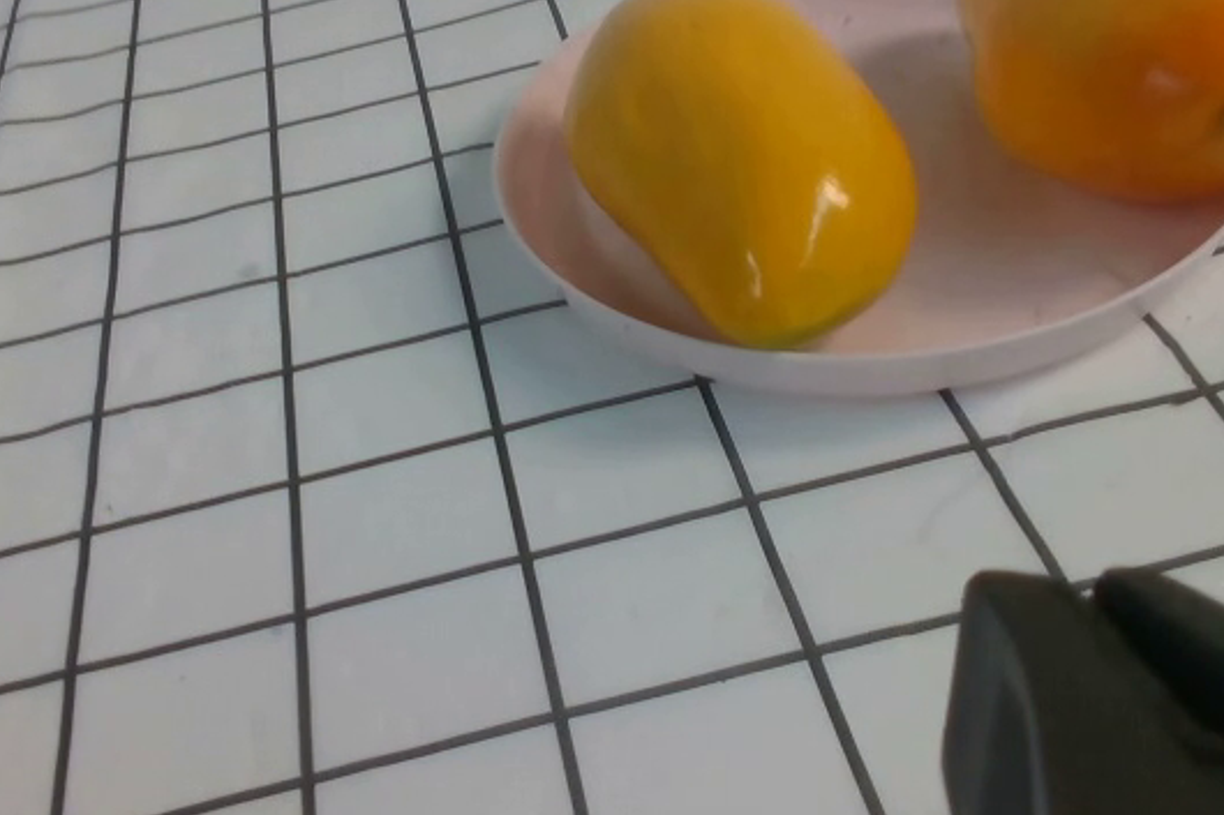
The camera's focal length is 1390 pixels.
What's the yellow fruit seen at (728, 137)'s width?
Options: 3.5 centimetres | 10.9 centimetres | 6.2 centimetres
6.2 centimetres
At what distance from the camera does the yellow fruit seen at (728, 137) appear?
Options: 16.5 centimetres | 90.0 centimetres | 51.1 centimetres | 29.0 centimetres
29.0 centimetres
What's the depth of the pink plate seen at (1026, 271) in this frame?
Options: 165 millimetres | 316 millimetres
316 millimetres
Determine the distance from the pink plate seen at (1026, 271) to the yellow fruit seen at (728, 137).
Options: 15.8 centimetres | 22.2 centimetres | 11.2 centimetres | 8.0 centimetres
8.0 centimetres
